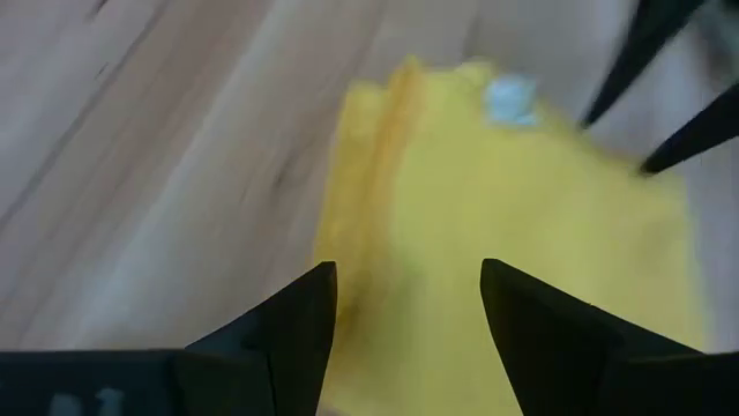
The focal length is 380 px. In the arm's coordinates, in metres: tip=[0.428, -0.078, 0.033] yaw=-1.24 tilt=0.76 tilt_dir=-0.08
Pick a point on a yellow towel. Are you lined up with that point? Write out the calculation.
Yellow towel: at (460, 190)
Where the gripper would land if lowered vertically: (375, 288)
Offset right in the picture ~ 0.035 m
Offset up in the picture ~ 0.041 m
Picture right, in the arm's axes = (cos(yaw), sin(yaw)) = (cos(-1.24), sin(-1.24)) = (0.325, -0.946)
Picture up, in the arm's axes = (-sin(yaw), cos(yaw)) = (0.946, 0.325)
Move = offset right * picture right + offset up * picture up = 0.035 * (0.325, -0.946) + 0.041 * (0.946, 0.325) = (0.050, -0.020) m
Target = tip + move = (0.428, -0.078) + (0.050, -0.020) = (0.478, -0.098) m
Length of the move = sqrt(0.050**2 + (-0.020)**2) = 0.054 m
Lined up (within 0.02 m)? 0.054 >= 0.02, so no
